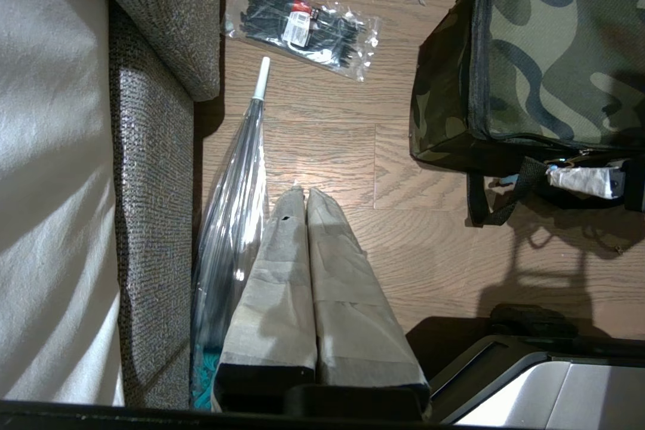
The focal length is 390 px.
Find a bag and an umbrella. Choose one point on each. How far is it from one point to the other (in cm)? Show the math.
Bag: pixel (531, 99), depth ≈ 42.2 cm
Umbrella: pixel (231, 229), depth ≈ 54.4 cm
Difference in the image plane ≈ 36.9 cm
Depth difference = 54.4 - 42.2 = 12.2 cm
Distance = √(difference in the image plane² + depth difference²) = √(36.9² + 12.2²) = 38.9 cm
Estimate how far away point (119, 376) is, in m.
0.270
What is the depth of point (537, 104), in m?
0.421
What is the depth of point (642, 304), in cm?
58.3
